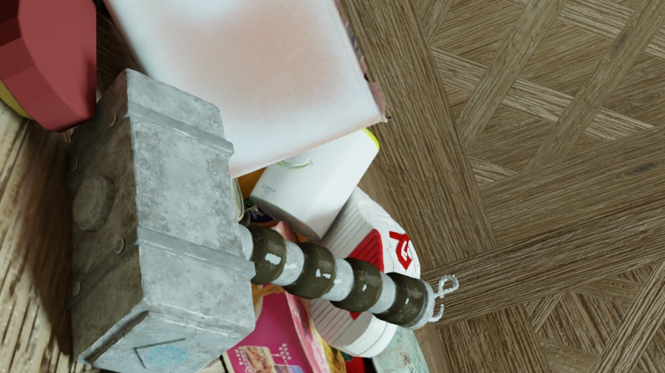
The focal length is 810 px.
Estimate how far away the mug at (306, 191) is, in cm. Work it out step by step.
Opposite edges: (365, 128), (297, 232)
Actual span ≈ 11.8 cm
Span in pixels = sqrt((365 - 297)^2 + (232 - 128)^2) = 124 px
Depth = focal length * actual span / span in pixels = 810 * 11.8 / 124 = 77.1 cm
